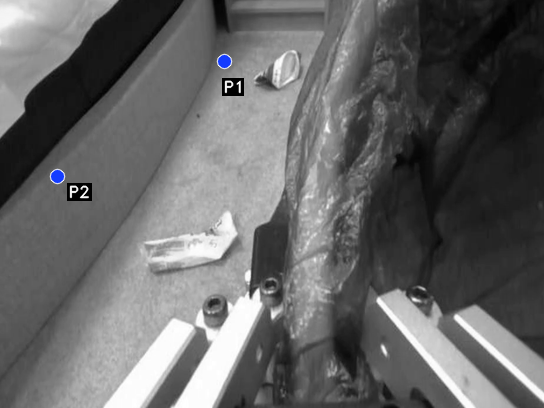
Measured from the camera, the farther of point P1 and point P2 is point P1.
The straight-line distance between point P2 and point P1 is 66.9 centimeters.
